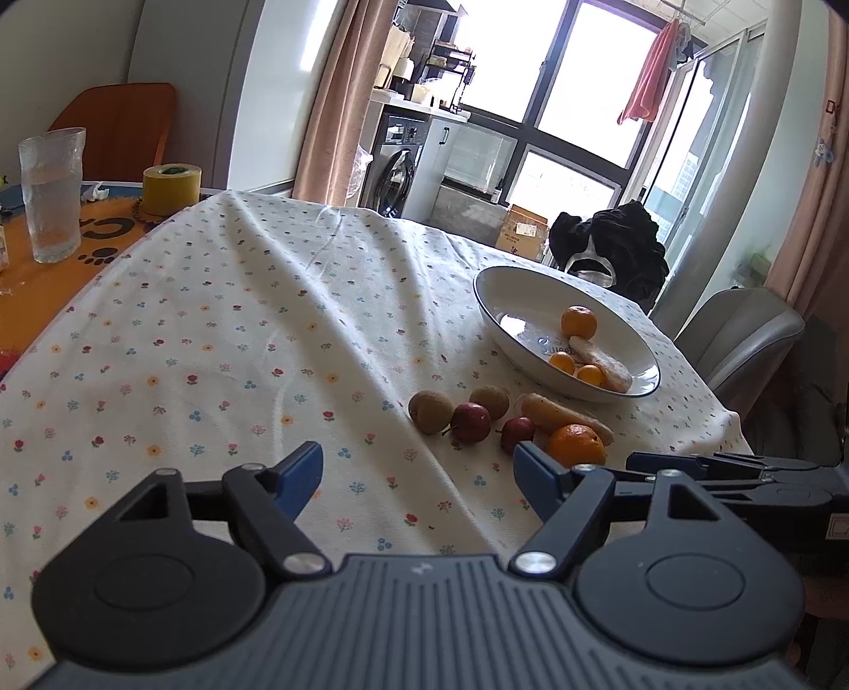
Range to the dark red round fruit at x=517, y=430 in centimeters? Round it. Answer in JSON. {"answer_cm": 25}
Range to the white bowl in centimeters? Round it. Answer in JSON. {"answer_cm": 42}
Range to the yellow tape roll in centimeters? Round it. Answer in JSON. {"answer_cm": 38}
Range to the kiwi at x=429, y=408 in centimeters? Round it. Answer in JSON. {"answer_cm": 24}
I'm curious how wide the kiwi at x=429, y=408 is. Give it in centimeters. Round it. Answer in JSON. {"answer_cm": 3}
